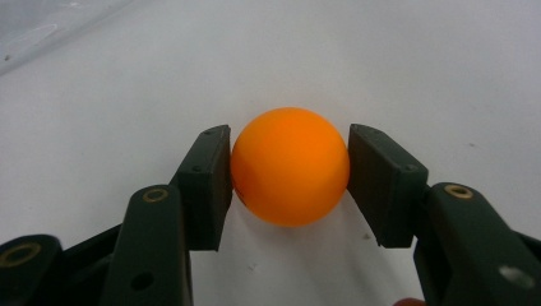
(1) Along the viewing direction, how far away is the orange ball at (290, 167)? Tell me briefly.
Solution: It's about 0.082 m away.
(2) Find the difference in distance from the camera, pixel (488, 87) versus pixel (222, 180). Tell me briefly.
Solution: 0.034 m behind.
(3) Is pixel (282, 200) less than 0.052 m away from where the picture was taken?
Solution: no
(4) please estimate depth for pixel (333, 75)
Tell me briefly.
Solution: Depth: 0.125 m.
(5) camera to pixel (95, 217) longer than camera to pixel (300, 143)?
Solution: yes
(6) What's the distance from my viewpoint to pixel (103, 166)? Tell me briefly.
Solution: That's 0.119 m.
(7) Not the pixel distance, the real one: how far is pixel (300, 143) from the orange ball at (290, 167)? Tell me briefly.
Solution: Roughly 0.009 m.
